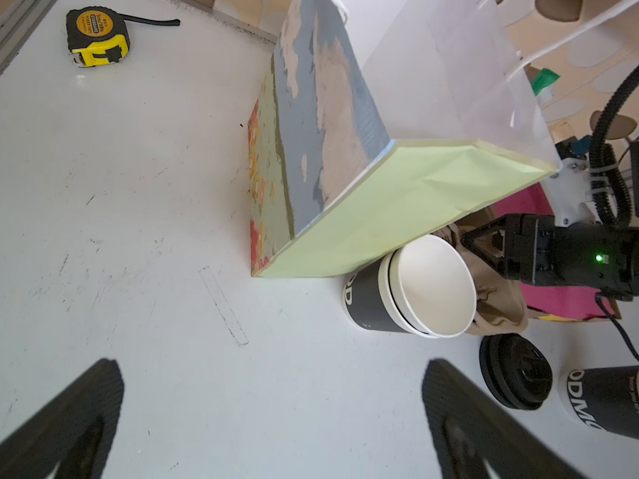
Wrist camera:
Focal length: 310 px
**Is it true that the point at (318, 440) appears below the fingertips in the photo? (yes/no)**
Yes.

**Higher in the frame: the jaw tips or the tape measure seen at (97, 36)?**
The tape measure seen at (97, 36).

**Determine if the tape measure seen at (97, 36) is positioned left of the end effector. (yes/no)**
yes

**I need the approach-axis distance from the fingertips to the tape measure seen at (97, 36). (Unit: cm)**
36.4 centimetres.

